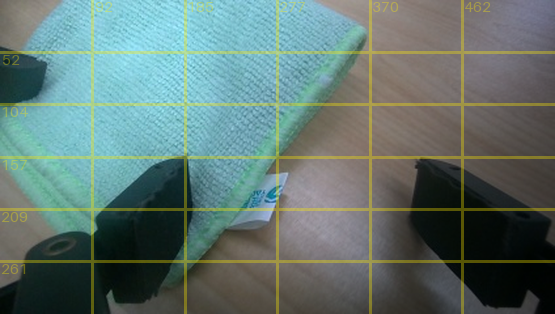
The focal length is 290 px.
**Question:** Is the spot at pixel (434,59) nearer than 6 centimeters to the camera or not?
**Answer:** no

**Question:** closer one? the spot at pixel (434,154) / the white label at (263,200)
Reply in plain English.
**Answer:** The white label at (263,200) is closer.

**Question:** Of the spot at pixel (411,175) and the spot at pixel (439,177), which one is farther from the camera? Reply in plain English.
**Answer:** Probably the spot at pixel (411,175).

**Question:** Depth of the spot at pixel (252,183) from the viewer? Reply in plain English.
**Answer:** It's about 8.7 centimeters away.

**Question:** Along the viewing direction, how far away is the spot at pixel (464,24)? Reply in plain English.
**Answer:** I'd say 14.1 centimeters.

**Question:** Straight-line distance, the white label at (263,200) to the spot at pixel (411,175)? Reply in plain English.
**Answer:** That's roughly 5.8 centimeters.

